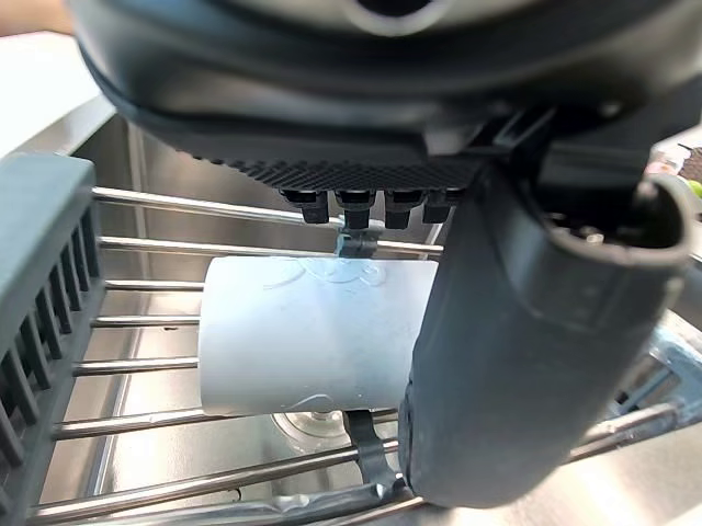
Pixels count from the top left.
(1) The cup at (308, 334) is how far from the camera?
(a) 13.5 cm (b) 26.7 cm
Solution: (a)
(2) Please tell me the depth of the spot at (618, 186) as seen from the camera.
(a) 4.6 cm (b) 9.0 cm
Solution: (a)
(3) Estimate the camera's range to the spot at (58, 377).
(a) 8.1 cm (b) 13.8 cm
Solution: (b)
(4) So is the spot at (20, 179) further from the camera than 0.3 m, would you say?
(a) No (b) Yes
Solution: (a)
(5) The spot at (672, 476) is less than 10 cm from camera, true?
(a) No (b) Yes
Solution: (a)
